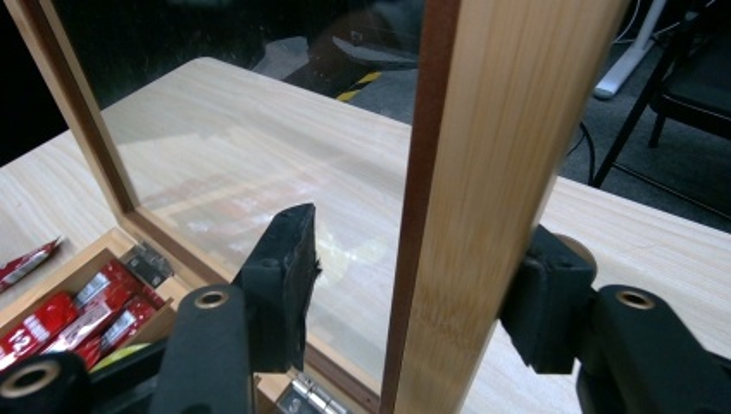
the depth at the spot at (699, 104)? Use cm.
71.2 centimeters.

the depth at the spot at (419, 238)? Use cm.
6.9 centimeters.

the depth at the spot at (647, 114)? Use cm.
132.0 centimeters.

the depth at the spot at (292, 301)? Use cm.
7.5 centimeters.

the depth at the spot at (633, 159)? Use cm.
119.1 centimeters.

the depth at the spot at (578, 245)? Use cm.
27.9 centimeters.

